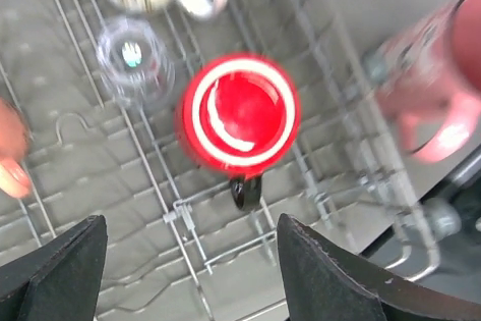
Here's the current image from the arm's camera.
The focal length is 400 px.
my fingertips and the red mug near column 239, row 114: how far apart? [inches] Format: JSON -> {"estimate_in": 5.5}
